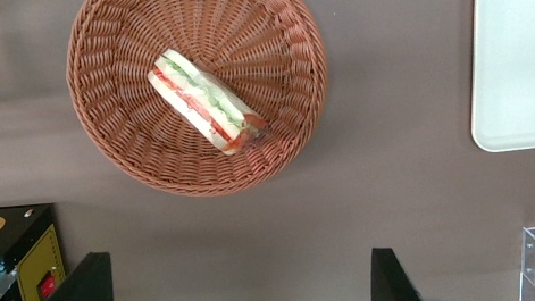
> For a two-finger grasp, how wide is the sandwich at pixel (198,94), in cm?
~5.3 centimetres
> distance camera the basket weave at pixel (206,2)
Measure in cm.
~52.4 centimetres
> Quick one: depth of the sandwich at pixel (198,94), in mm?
~479 millimetres
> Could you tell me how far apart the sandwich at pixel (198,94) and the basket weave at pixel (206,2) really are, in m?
~0.118 metres
